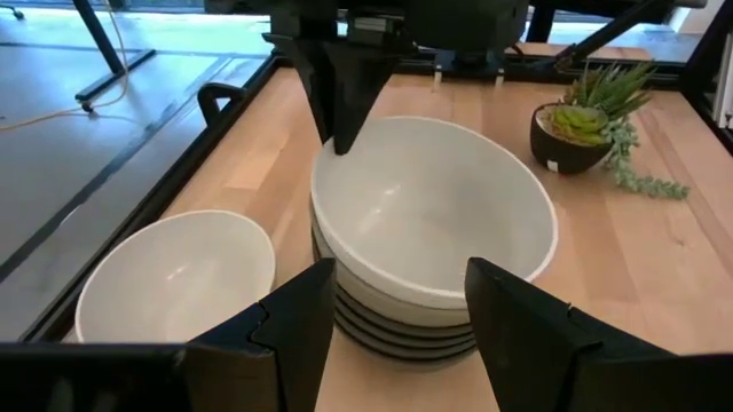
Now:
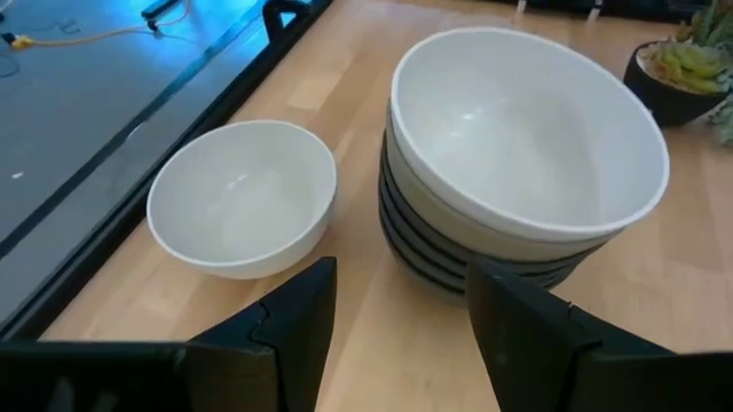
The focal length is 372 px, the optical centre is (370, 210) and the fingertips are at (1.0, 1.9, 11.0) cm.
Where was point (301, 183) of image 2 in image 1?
[242, 269]
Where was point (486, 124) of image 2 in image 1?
[405, 197]
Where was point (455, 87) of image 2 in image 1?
[376, 170]
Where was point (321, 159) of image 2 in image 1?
[258, 245]
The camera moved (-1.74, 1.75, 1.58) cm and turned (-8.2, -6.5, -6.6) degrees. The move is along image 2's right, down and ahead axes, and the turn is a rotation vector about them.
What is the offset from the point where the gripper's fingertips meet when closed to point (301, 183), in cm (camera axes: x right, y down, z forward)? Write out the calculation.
Match in image 1: (242, 269)
Lens distortion: small, but the shift is too small to rely on once the turn is undone
Depth by eye: about 36.1 cm
Right of the camera = (x - centre x) * depth / focal length = (301 - 370) * 36.1 / 372 = -6.7 cm
Down from the camera = (y - centre y) * depth / focal length = (183 - 210) * 36.1 / 372 = -2.6 cm
Offset = (right, down, depth) - fingertips = (-6.7, -2.6, 36.1) - (1.0, 1.9, 11.0) = (-7.7, -4.5, 25.1) cm
Between the fingers? no
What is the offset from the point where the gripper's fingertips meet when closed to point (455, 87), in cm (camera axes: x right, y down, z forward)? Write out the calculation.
Match in image 1: (376, 170)
Lens distortion: small
With the camera's turn undone = (376, 170) rotated by (8.2, 6.5, 6.6) degrees = (427, 118)
Shift in y = 118 - 87 = 31 px
Pixels from centre = 118 - 210 = -92 px
Depth = (focal length * move down - pixels from centre * move ahead) / shift = (372 * 1.75 - (-92) * 1.58) / 31 = (651 - (-145.36)) / 31 = 796.36 / 31 = 25.7 cm
Right of the camera = (x - centre x) * depth / focal length = (455 - 370) * 25.7 / 372 = 5.9 cm
Down from the camera = (y - centre y) * depth / focal length = (87 - 210) * 25.7 / 372 = -8.5 cm
Offset = (right, down, depth) - fingertips = (5.9, -8.5, 25.7) - (1.0, 1.9, 11.0) = (4.9, -10.4, 14.7) cm
Between the fingers? no
